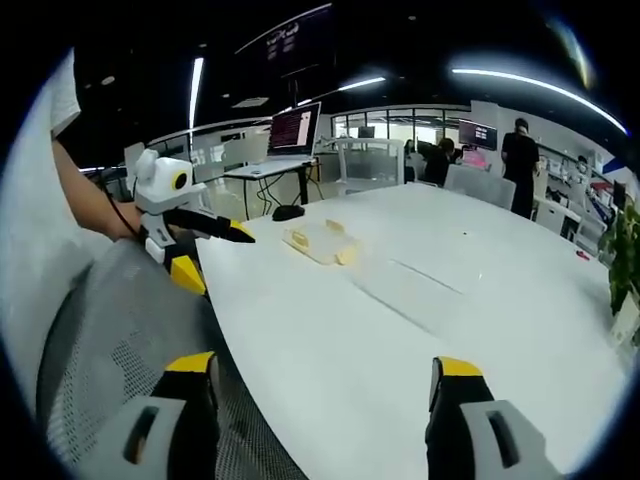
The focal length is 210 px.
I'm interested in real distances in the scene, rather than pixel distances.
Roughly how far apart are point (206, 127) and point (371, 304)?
18.914 ft

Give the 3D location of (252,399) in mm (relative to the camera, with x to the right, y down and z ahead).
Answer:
(-73, 154, 177)

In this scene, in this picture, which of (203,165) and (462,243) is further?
(203,165)

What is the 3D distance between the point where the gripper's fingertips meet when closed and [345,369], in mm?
102

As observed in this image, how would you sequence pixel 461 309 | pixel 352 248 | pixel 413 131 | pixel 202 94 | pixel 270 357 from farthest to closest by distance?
1. pixel 413 131
2. pixel 202 94
3. pixel 352 248
4. pixel 461 309
5. pixel 270 357

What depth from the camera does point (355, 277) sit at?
0.345 meters

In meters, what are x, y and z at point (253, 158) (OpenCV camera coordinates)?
(-1.648, -2.349, 4.574)

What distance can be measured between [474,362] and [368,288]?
0.193 meters

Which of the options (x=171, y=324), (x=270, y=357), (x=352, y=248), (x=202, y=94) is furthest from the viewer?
(x=202, y=94)

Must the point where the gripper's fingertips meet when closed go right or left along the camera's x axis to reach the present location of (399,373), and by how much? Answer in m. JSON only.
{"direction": "right", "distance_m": 0.072}

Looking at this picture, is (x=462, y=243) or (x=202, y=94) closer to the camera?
(x=462, y=243)

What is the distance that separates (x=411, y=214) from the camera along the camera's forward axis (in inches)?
23.19

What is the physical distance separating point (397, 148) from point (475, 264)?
1.075m

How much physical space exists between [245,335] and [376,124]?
5662mm

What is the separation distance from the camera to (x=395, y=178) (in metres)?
1.265

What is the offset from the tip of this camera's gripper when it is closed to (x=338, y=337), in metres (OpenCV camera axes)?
(0.010, 0.045, 0.114)

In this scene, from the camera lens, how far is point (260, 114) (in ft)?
14.190

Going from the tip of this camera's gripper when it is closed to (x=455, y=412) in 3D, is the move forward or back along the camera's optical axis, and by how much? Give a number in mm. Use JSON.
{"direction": "back", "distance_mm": 79}

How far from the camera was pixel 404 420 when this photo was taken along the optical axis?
0.140m

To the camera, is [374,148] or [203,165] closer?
[374,148]

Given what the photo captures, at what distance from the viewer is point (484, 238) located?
0.434m

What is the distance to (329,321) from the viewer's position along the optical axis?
265mm

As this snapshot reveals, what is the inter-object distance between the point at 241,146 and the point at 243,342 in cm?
526.2

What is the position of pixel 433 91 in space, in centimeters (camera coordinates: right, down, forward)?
(244.9, -356.5, 306.4)

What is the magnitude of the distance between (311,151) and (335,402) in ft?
2.488

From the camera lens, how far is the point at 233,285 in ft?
1.132

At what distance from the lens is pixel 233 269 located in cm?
38.9
